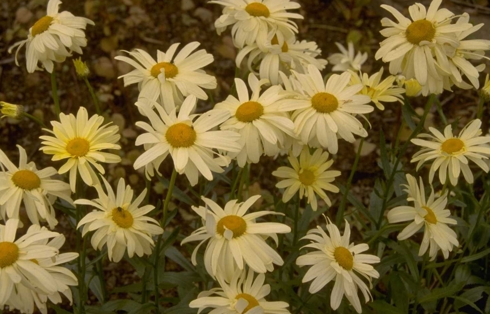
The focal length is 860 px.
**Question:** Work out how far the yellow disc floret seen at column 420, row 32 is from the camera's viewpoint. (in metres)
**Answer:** 0.642 metres

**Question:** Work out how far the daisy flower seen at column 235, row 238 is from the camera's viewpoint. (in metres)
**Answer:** 0.593 metres

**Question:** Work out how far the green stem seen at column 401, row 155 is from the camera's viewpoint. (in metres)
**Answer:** 0.695 metres

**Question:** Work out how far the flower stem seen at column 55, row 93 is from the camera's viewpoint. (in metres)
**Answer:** 0.681 metres

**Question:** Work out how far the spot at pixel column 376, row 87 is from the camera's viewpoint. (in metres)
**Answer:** 0.704 metres

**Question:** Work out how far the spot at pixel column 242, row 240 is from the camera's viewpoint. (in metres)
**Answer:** 0.593 metres

